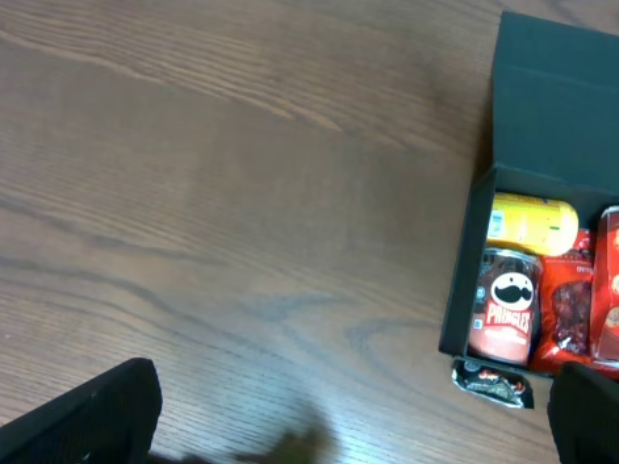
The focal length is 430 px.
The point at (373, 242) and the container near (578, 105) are 0.279 metres apart.
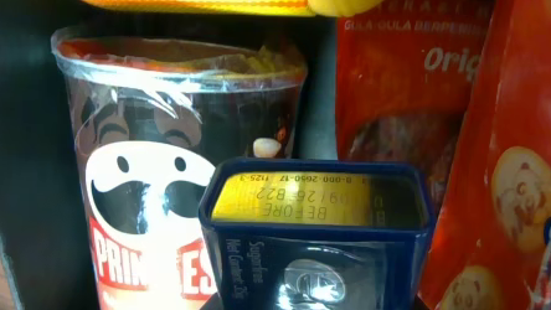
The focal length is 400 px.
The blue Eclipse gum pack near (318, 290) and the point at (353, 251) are 0.011 metres apart.
